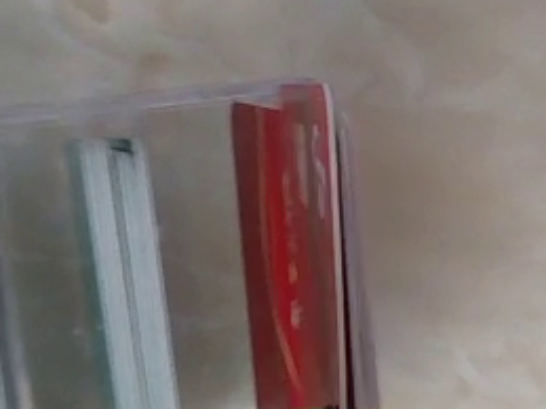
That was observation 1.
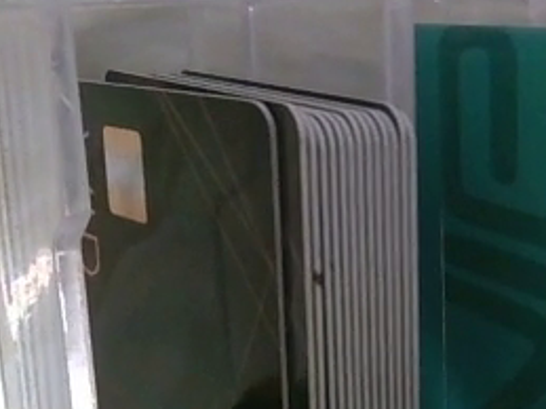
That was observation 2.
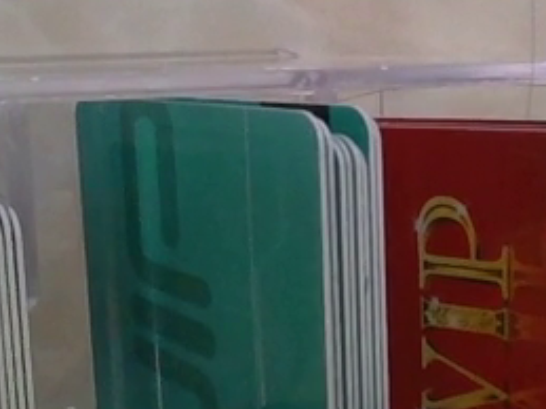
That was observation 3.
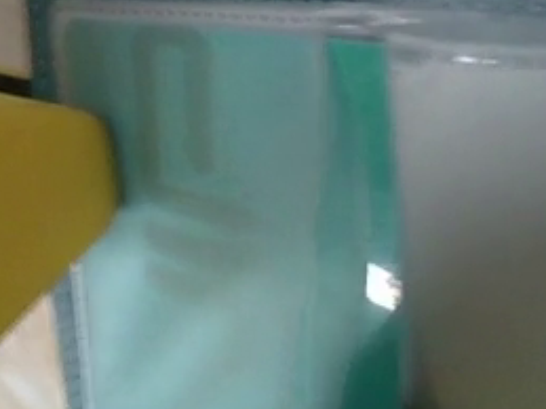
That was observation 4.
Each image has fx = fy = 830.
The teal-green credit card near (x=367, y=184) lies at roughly nine centimetres from the camera.
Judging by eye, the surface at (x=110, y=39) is eleven centimetres from the camera.
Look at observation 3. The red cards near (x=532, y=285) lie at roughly nine centimetres from the camera.
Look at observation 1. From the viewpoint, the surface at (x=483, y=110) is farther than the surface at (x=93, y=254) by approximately six centimetres.
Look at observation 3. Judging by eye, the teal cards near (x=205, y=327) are ten centimetres from the camera.
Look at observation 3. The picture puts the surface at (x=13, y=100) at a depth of fourteen centimetres.
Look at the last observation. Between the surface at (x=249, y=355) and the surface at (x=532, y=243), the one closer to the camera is the surface at (x=532, y=243).
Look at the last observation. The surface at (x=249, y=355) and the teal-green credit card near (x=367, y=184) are three centimetres apart.
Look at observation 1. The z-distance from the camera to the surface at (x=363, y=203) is twenty-one centimetres.
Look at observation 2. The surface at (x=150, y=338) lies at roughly ten centimetres from the camera.
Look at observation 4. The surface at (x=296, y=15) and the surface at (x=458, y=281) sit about three centimetres from each other.
